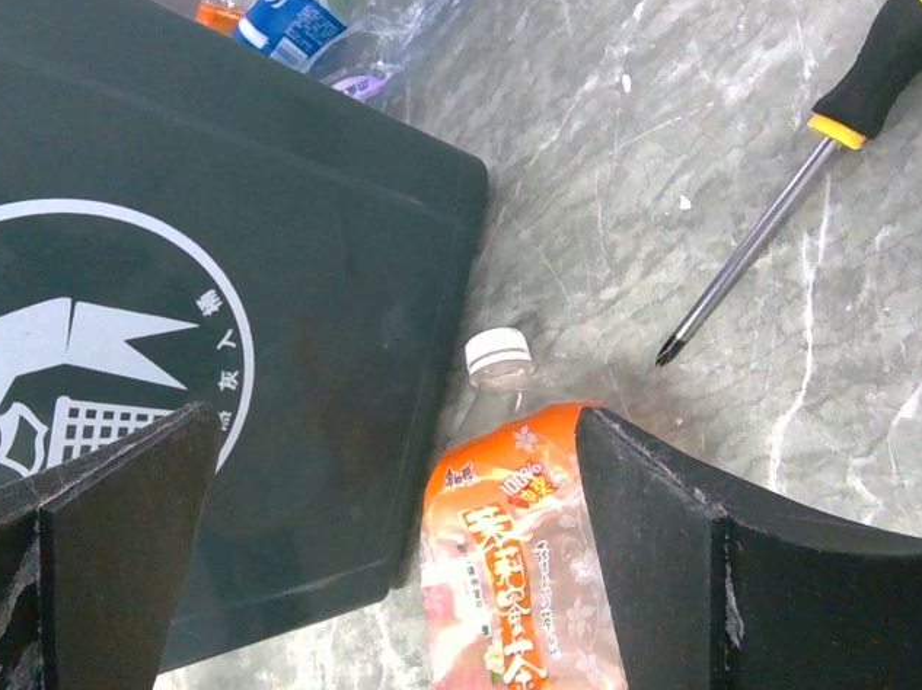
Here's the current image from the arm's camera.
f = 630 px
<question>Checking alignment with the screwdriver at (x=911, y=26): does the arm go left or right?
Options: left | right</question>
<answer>right</answer>
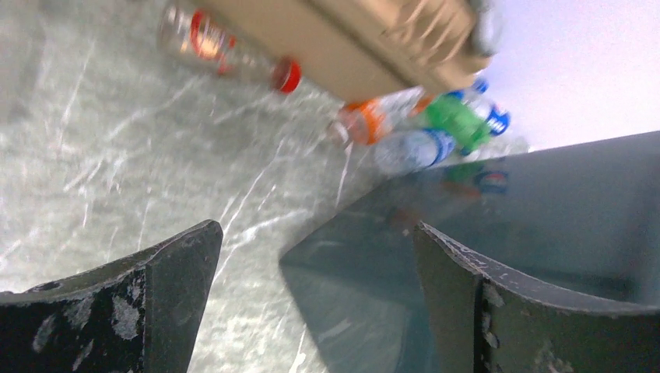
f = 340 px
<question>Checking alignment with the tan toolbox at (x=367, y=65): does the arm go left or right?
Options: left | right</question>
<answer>right</answer>
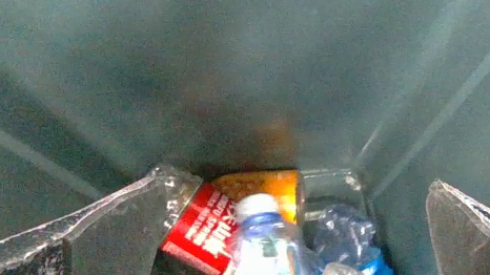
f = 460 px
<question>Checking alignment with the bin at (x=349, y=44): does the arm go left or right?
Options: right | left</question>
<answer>right</answer>
